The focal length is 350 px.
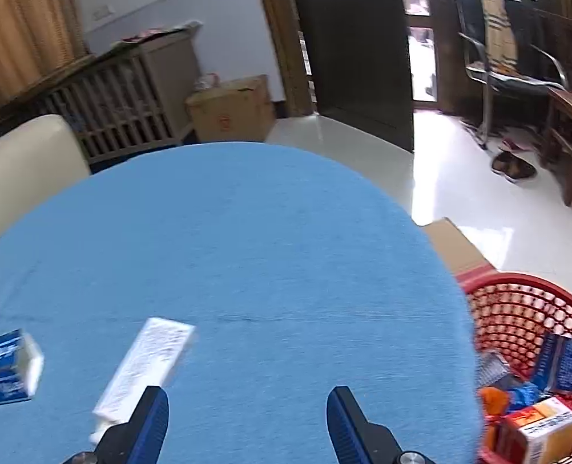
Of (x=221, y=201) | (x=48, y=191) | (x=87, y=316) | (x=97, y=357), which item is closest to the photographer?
(x=97, y=357)

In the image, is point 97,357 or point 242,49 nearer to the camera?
point 97,357

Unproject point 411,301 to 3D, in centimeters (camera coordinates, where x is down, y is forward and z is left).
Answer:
(5.5, 28.1, -10.8)

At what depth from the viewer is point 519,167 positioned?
1.523 m

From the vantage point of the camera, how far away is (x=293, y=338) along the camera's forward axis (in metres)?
0.270

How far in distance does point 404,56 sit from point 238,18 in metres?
1.205

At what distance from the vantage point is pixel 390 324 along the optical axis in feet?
0.870

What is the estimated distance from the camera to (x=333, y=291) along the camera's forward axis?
0.997 ft

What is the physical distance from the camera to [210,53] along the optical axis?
2274mm

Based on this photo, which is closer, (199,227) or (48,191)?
(199,227)

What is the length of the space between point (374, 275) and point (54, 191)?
88.1 centimetres

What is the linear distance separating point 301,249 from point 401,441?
0.212 meters

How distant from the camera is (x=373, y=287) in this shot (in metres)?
0.300

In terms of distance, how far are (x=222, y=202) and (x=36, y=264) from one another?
312mm

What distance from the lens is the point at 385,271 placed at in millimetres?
313

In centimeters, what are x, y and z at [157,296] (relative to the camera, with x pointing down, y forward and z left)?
(6.3, 33.6, 13.1)

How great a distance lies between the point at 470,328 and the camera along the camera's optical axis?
0.265 metres

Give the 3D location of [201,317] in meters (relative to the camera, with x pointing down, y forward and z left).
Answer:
(0.076, 0.302, 0.076)

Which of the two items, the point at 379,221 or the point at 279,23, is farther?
the point at 279,23

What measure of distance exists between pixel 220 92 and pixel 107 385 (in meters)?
2.112

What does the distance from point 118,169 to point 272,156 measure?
0.337 metres

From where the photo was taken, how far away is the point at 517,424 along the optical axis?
0.230 m

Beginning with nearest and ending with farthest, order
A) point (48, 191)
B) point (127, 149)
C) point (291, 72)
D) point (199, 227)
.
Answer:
point (199, 227)
point (48, 191)
point (127, 149)
point (291, 72)
